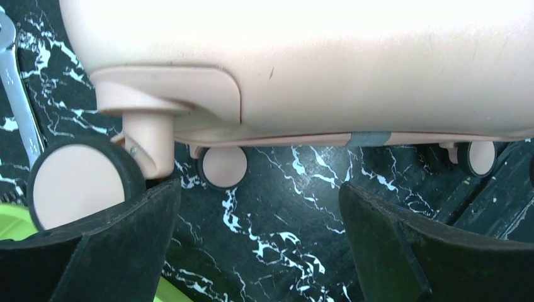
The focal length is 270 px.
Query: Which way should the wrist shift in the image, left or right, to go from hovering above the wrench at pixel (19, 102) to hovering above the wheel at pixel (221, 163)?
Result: right
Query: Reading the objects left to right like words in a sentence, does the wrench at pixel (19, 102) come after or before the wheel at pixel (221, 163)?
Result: before
